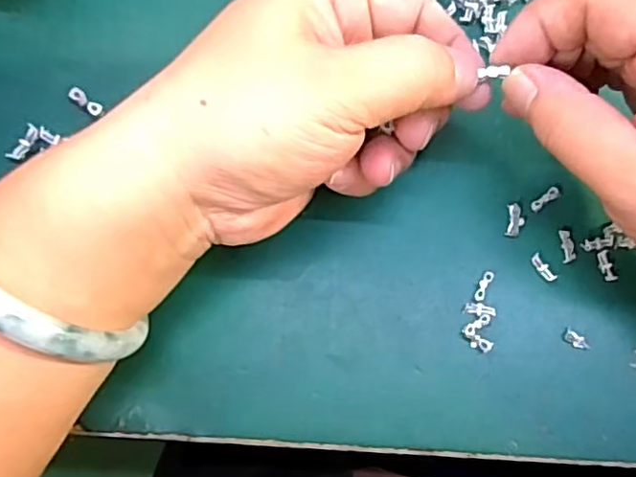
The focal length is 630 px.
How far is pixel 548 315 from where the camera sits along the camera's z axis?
241 mm

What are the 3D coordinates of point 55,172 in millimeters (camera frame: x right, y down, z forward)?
(-69, -16, 189)

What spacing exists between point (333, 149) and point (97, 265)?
7.5 centimetres

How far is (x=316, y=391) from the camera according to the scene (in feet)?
0.792

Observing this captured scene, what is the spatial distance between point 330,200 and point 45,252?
10.5 cm

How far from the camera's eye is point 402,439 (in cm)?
23.5

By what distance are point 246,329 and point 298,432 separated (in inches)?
1.74

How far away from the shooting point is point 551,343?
0.239 m

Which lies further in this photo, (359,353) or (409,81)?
(359,353)

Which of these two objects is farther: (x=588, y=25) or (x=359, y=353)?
(x=359, y=353)

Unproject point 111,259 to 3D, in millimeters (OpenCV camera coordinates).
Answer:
(-57, 7, 192)

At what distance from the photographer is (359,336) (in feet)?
0.805

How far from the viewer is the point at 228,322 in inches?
9.84

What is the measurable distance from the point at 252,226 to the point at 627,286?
15.2 cm

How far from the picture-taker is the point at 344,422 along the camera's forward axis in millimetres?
238

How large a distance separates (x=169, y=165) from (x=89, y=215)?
2.5cm

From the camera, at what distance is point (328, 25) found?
0.197 meters

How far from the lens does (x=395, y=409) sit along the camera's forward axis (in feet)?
0.779

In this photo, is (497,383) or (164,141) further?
(497,383)

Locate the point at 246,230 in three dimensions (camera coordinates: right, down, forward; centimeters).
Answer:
(-2.1, -0.2, 20.8)

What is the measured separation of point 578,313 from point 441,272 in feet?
0.191
